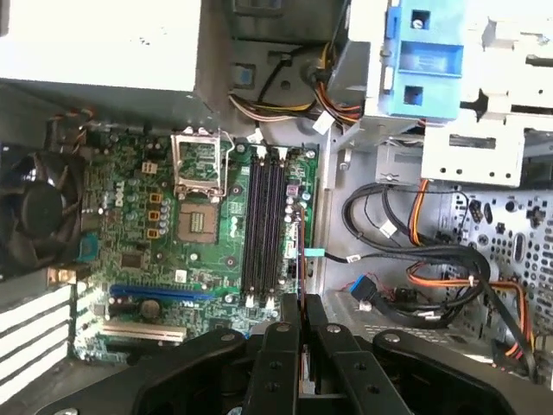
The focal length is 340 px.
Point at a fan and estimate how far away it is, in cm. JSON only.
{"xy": [41, 181], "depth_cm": 25.4}
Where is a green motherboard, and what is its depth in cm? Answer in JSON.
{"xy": [164, 250], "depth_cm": 36.0}
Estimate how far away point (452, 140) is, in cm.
20.9
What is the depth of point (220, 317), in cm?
36.4
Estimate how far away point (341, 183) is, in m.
0.369
